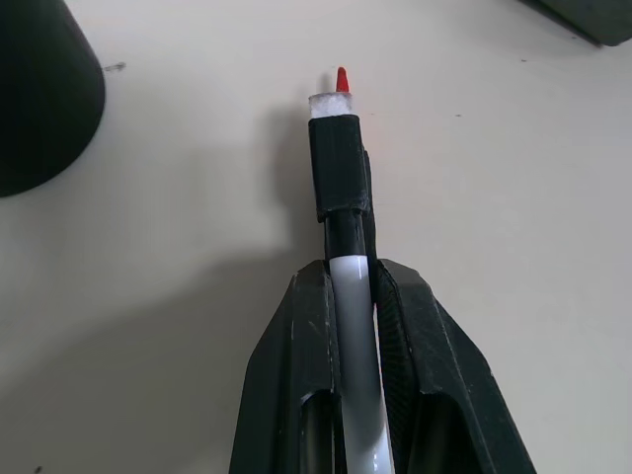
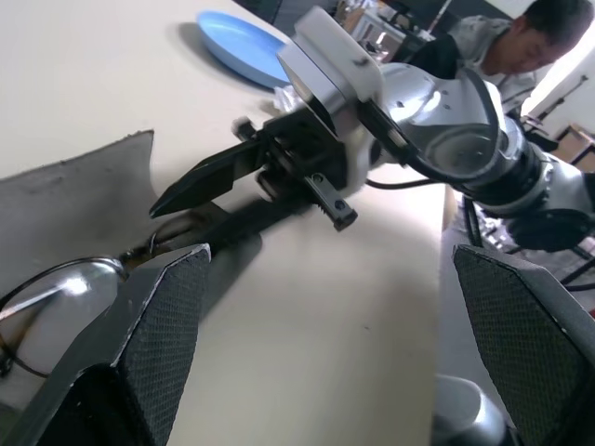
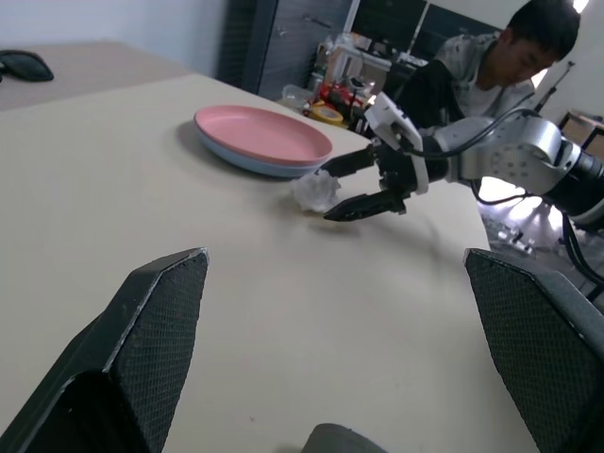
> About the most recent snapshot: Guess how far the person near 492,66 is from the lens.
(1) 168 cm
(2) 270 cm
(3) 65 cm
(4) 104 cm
4
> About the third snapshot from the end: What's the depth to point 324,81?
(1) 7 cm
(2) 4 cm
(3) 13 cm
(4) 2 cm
3
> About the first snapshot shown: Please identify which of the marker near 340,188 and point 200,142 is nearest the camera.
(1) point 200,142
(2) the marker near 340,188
2
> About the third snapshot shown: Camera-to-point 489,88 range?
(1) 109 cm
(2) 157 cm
1
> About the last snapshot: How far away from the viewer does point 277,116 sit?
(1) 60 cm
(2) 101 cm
1
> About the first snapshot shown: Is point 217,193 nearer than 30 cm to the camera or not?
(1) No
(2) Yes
2
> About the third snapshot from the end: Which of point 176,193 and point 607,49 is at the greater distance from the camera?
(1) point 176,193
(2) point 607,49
2
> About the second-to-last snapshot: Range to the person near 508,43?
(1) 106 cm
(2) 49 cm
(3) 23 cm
1
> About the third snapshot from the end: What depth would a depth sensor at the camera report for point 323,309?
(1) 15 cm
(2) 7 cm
2
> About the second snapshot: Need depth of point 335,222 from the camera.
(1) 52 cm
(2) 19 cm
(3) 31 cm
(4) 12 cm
2
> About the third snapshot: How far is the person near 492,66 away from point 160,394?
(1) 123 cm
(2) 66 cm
1
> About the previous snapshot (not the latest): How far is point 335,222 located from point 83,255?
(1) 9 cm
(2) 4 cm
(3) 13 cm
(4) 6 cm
3
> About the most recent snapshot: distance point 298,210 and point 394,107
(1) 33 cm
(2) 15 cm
2
